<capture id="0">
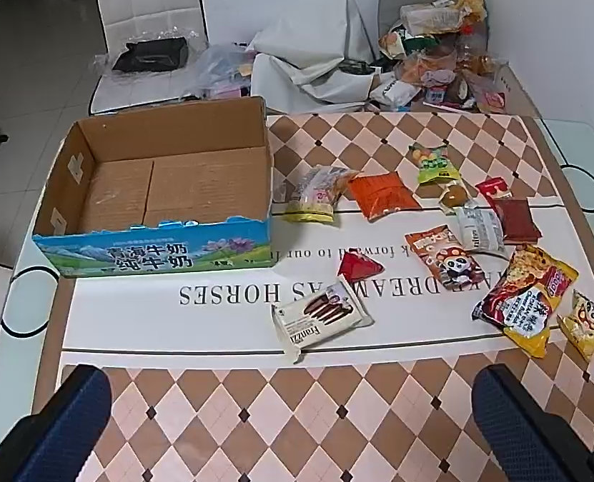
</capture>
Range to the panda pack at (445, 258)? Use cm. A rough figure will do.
~60 cm

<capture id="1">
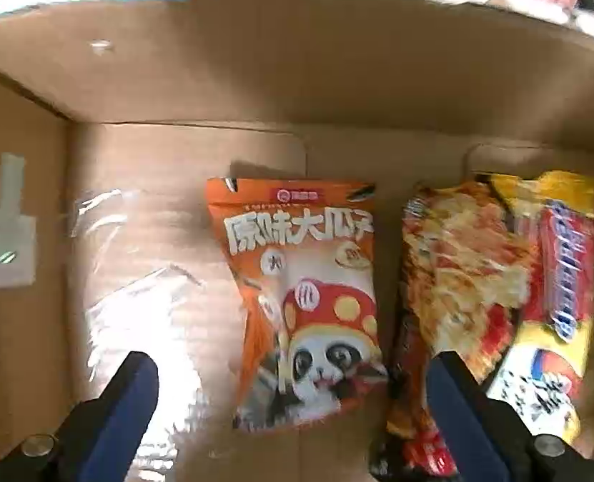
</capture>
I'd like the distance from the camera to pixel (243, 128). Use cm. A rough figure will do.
~22 cm

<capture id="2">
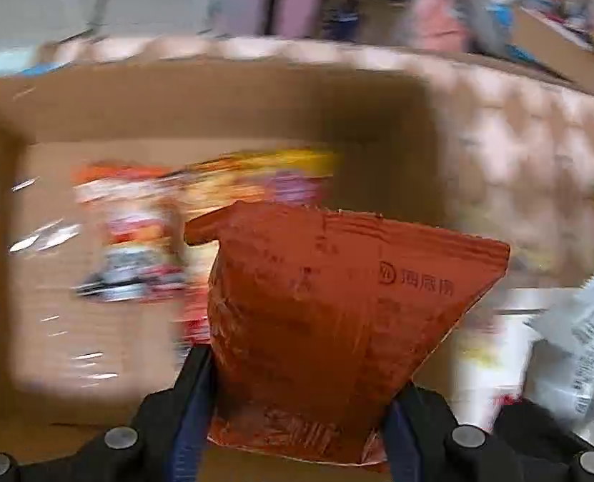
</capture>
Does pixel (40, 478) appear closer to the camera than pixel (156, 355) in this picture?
Yes

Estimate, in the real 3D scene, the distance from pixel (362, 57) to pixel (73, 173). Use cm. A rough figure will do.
~27 cm

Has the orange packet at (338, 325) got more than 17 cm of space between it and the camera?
No

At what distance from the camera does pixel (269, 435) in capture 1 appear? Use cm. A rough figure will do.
~22 cm

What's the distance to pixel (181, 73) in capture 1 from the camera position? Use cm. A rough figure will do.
~16 cm

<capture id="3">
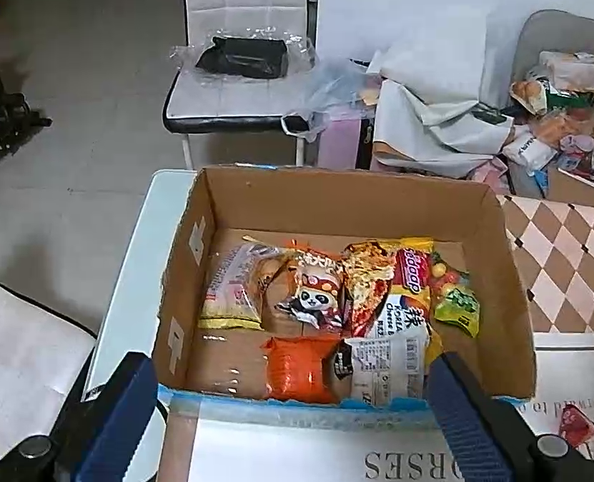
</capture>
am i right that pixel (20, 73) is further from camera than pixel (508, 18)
Yes

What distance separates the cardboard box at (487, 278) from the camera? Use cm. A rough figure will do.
~46 cm

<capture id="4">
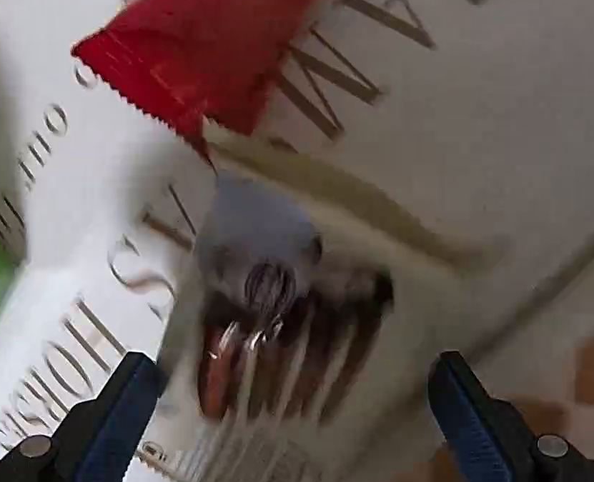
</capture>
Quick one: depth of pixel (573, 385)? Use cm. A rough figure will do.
~11 cm

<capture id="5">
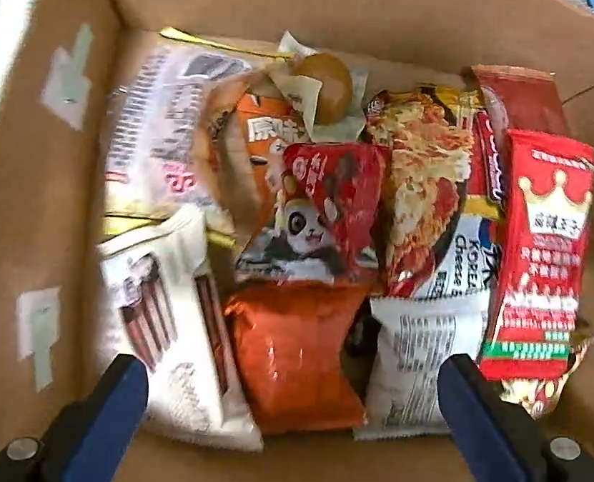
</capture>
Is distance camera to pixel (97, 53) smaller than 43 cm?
Yes

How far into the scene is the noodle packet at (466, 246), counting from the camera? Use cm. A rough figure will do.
~22 cm

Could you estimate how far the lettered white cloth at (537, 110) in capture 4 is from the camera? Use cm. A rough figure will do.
~10 cm

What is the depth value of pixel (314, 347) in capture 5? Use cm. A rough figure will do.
~21 cm

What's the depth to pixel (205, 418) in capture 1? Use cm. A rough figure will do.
~22 cm

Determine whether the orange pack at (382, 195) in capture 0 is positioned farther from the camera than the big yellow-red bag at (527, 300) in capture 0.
Yes

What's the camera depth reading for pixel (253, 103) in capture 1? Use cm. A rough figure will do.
~19 cm

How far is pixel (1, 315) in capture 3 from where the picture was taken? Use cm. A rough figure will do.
~77 cm

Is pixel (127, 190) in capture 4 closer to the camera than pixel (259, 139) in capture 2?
Yes

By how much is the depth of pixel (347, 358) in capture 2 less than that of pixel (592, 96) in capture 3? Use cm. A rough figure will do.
89 cm

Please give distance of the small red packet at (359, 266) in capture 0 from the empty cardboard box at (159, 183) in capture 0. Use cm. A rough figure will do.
~36 cm

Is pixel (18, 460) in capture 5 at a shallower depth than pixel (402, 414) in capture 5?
Yes

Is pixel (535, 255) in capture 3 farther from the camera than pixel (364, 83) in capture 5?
Yes

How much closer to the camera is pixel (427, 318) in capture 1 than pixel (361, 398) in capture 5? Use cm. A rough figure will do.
6 cm

